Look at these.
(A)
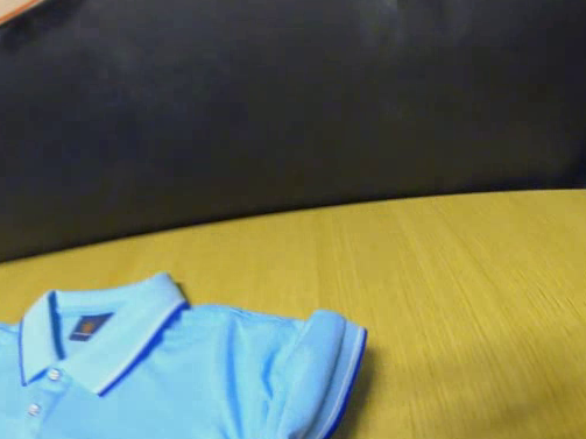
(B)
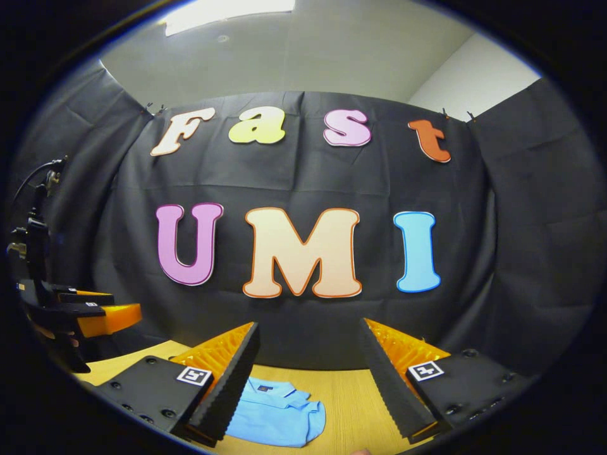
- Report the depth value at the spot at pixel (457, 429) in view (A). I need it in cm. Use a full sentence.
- The spot at pixel (457, 429) in view (A) lies at roughly 13.4 centimetres from the camera.
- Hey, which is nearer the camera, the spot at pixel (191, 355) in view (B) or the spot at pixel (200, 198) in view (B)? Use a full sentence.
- Looking at the spot at pixel (191, 355) in view (B) and the spot at pixel (200, 198) in view (B), the camera sits closer to the spot at pixel (191, 355) in view (B).
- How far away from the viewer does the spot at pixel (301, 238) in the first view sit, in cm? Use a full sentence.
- The camera sees the spot at pixel (301, 238) in the first view at a depth of 31.2 centimetres.
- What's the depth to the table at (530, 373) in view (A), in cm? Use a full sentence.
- Relative to the camera, the table at (530, 373) in view (A) sits at a depth of 15.3 centimetres.
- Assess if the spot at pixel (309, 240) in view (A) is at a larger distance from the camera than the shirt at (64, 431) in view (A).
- Yes.
